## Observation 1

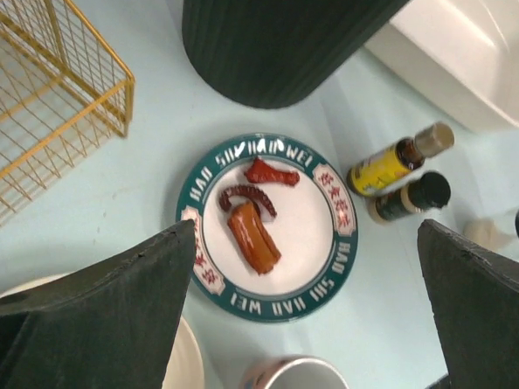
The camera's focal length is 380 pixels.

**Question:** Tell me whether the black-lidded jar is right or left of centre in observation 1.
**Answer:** Right.

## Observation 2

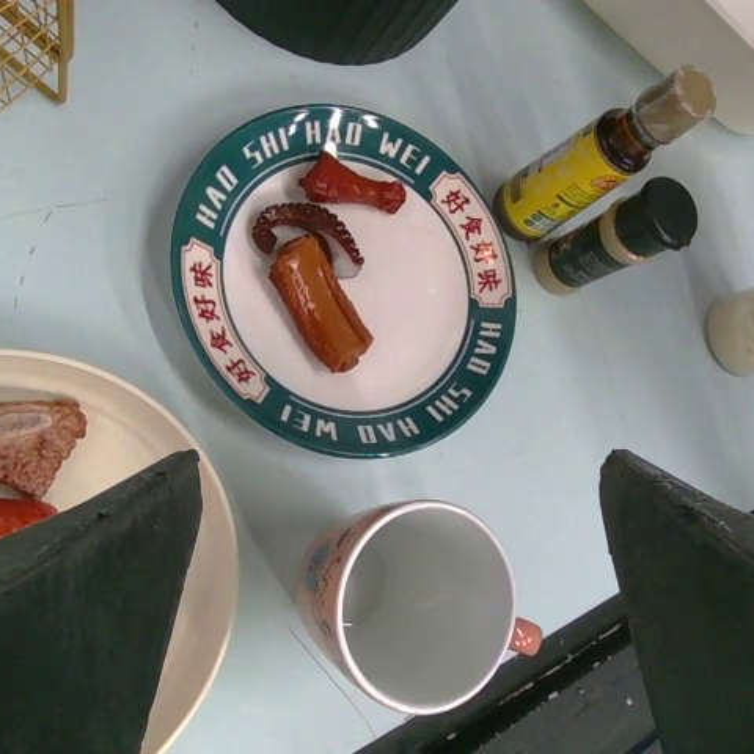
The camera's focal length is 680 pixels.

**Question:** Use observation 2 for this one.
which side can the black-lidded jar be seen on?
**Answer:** Right.

